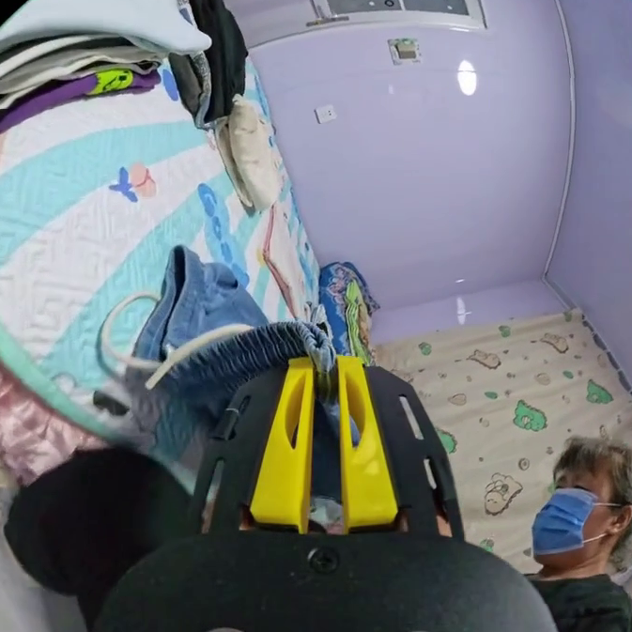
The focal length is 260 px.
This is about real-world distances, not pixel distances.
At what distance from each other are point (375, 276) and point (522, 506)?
2398mm

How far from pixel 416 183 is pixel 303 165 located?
3.037 feet

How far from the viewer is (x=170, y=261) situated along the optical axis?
38.7 cm

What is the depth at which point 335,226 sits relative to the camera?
227.3 centimetres

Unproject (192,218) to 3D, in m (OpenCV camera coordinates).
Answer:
(-0.253, -0.207, 0.503)

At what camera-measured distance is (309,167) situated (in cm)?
191.1

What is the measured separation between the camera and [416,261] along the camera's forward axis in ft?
8.315

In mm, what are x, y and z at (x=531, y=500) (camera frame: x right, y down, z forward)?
(1496, 1213, 1136)

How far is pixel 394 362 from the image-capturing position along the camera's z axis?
7.576 ft

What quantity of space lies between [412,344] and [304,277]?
4.265ft

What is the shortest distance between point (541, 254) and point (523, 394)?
1.851m

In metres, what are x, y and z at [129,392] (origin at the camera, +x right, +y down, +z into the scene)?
(-0.234, 0.085, 0.273)

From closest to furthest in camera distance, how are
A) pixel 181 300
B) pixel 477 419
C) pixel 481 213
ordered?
pixel 181 300, pixel 477 419, pixel 481 213

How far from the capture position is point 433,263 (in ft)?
8.369

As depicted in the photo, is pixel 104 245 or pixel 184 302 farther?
pixel 184 302

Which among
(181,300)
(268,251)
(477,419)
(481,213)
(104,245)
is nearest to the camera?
(104,245)

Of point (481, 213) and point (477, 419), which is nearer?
point (477, 419)

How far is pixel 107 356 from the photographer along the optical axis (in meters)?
0.252

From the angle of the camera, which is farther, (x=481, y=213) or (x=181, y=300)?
(x=481, y=213)

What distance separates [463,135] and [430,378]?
2.065 m

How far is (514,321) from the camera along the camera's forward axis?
2.225m

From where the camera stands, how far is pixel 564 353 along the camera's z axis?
1787mm

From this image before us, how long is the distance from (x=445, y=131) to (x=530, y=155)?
0.927 metres
